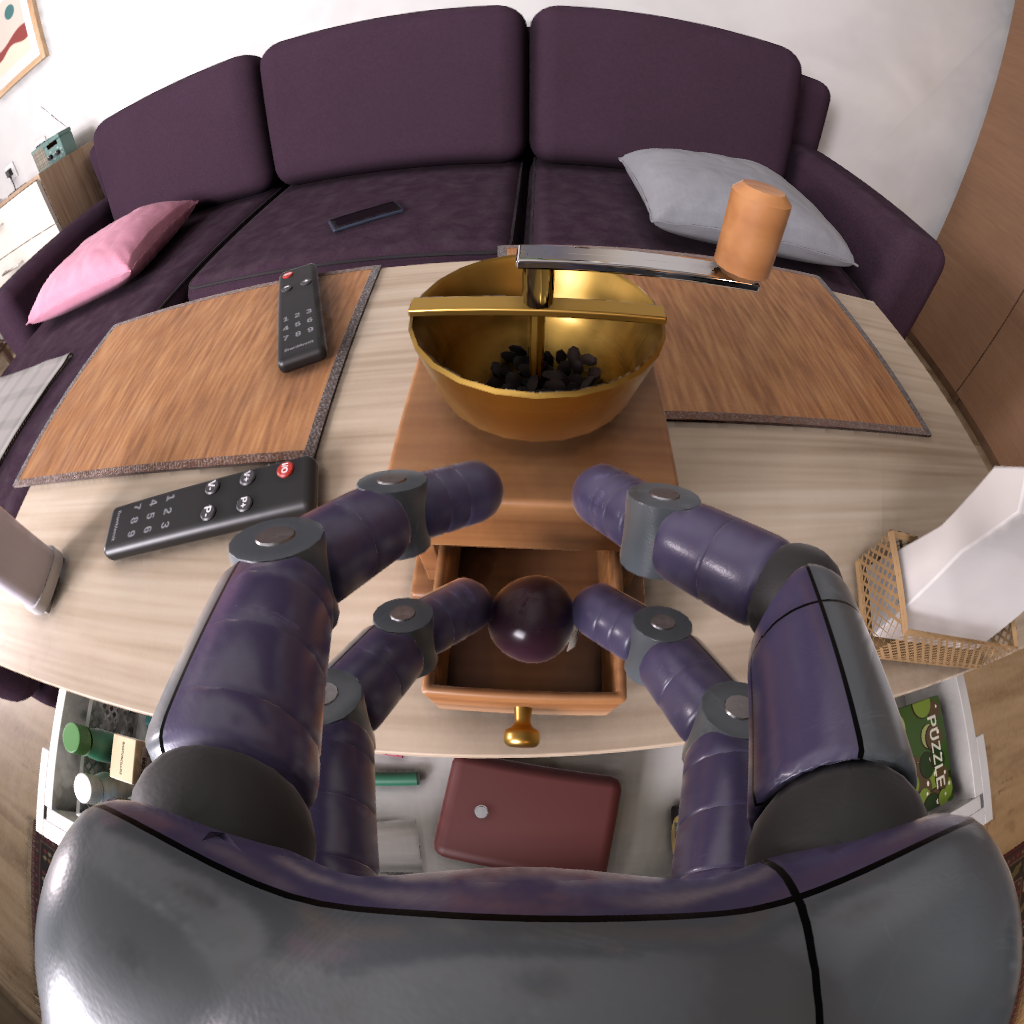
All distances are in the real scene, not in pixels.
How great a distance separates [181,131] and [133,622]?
1.442 m

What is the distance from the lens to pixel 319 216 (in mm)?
837

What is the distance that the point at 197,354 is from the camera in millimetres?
399

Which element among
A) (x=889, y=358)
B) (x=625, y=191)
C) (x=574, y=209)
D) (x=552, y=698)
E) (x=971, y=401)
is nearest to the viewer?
(x=552, y=698)

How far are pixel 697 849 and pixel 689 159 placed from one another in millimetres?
1044

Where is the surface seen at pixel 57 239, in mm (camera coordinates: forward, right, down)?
(786, -1408, -844)

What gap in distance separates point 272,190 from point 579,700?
60.01 inches

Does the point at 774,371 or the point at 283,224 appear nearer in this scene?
the point at 774,371

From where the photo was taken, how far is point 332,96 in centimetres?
79.2

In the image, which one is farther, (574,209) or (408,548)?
(574,209)

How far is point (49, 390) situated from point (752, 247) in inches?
43.52

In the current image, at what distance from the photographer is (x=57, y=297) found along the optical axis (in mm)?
681

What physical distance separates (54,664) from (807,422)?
633 millimetres

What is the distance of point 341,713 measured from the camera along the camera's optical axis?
0.100 meters

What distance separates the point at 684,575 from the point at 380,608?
9.3cm

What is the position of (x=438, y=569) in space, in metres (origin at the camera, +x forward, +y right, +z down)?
(0.209, -0.033, 0.026)

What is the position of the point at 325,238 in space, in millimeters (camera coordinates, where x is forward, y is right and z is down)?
(761, -363, -532)

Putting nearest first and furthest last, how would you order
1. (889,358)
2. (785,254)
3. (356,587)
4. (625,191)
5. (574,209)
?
1. (356,587)
2. (889,358)
3. (785,254)
4. (574,209)
5. (625,191)

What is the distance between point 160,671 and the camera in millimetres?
232

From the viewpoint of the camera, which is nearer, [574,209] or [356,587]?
[356,587]

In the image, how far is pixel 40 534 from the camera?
0.287 metres

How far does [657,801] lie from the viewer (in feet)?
1.218

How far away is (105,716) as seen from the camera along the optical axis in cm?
34.5
